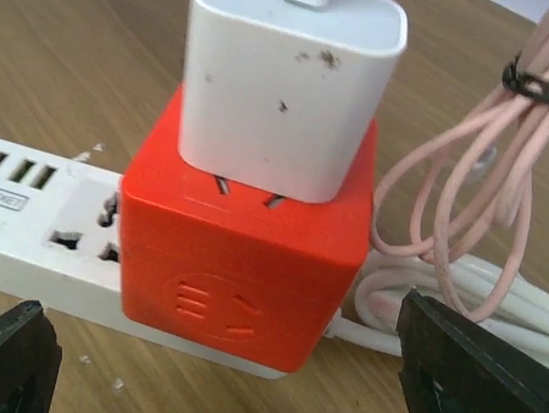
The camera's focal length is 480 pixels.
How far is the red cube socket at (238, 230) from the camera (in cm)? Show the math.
Actual size ≈ 5.7 cm
Endpoints: (121, 209), (366, 253)
Size in pixels = √((366 − 121)² + (253 − 209)²) = 249 px
Depth = focal length × actual size / size in pixels = 480 × 5.7 / 249 = 11.0 cm
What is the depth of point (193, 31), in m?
0.095
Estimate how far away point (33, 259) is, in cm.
16.2
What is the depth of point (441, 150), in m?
0.115
